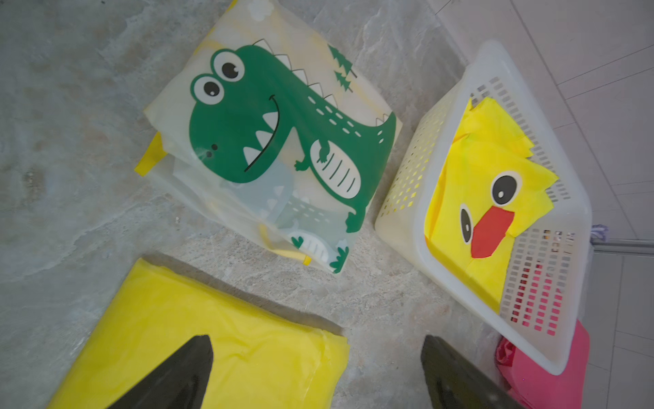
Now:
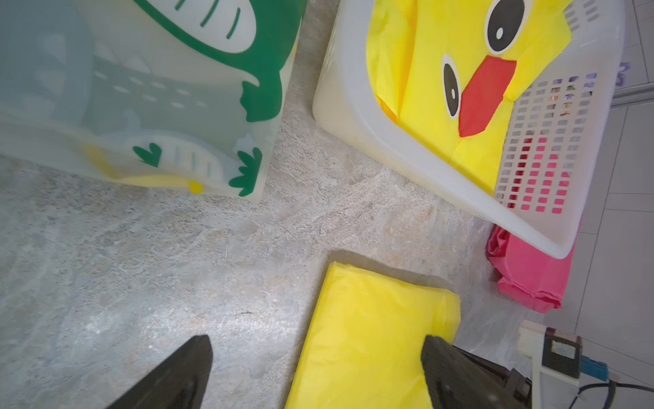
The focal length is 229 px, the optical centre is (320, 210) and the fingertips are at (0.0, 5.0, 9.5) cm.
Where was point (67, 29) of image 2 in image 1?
[286, 183]
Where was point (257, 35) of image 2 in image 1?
[359, 190]
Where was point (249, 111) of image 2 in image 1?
[348, 227]
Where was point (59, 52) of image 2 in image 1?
[279, 192]
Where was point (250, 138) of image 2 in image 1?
[345, 241]
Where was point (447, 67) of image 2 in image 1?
[463, 211]
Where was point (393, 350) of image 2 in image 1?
out of view
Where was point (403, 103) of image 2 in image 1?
[433, 230]
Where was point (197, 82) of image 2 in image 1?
[328, 210]
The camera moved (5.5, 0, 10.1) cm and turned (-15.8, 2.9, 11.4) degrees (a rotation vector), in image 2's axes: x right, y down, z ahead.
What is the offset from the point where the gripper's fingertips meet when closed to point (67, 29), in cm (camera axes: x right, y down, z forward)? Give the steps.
Same point in image 1: (286, 183)
Lens distortion: small
Corrected for the turn = (286, 183) rotated by (15.8, -2.9, -11.4) degrees = (260, 124)
Disparity in x = 260 - 67 = 193 px
Pixels from centre = 260 - 320 = -60 px
Depth = (focal length * move right - pixels from centre * move ahead) / disparity = (229 * 5.5 - (-60) * 10.1) / 193 = (1259.5 - (-606)) / 193 = 1865.5 / 193 = 9.7 cm
Right of the camera ≈ -10.7 cm
Down from the camera ≈ -7.2 cm
From the fingertips = (right, down, depth) - fingertips = (-10.7, -7.2, 9.7) - (0.0, 5.0, 9.5) = (-10.7, -12.2, 0.2) cm
Between the fingers? no
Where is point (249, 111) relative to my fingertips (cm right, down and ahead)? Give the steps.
Same point in image 1: (348, 227)
Lens distortion: small
Corrected for the turn = (348, 227) rotated by (15.8, -2.9, -11.4) degrees = (333, 159)
Disparity in x = 333 - 249 = 84 px
Pixels from centre = 333 - 320 = 13 px
Depth = (focal length * move right - pixels from centre * move ahead) / disparity = (229 * 5.5 - 13 * 10.1) / 84 = (1259.5 - 131.3) / 84 = 1128.2 / 84 = 13.4 cm
Right of the camera ≈ -4.2 cm
Down from the camera ≈ -5.5 cm
From the fingertips = (right, down, depth) - fingertips = (-4.2, -5.5, 13.4) - (0.0, 5.0, 9.5) = (-4.2, -10.5, 3.9) cm
Between the fingers? no
